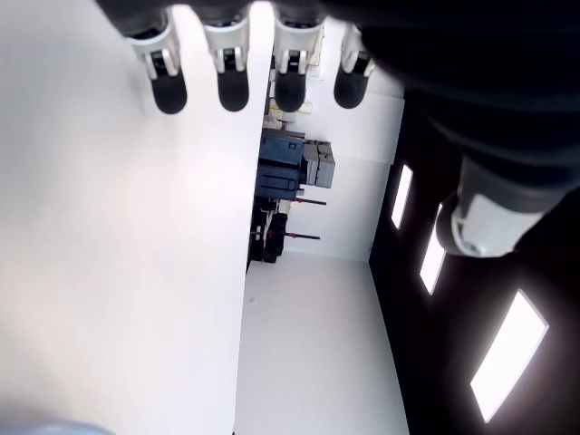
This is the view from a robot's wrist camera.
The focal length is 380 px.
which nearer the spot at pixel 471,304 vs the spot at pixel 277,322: the spot at pixel 471,304
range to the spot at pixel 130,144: 0.4 feet
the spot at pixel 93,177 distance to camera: 0.3 feet
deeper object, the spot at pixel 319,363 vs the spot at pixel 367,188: the spot at pixel 367,188
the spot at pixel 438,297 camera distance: 10.8 feet
